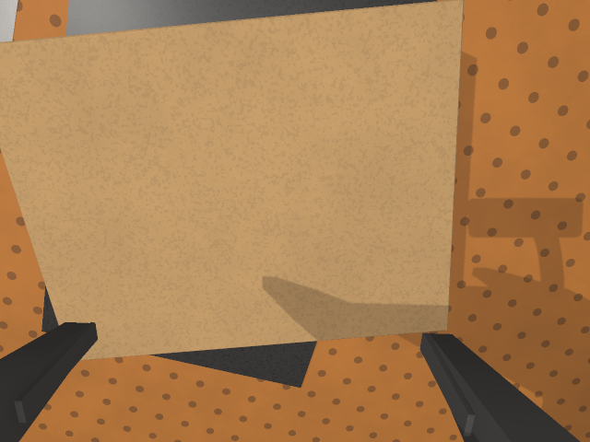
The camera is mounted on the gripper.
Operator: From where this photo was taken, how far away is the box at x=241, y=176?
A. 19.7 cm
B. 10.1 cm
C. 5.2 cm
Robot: A.
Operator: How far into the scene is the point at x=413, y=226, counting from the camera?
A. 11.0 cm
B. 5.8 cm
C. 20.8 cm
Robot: C.
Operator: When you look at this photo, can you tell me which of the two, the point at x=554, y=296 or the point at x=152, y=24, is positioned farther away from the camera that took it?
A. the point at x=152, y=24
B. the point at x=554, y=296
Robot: B.
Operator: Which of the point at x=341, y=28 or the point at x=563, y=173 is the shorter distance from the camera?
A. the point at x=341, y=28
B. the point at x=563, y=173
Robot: A.
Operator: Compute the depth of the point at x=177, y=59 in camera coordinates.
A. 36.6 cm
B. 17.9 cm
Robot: B.
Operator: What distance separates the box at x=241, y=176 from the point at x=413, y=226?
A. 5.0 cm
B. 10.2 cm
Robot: B.
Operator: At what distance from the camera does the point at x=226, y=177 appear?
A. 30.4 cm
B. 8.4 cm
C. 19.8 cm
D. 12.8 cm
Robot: C.
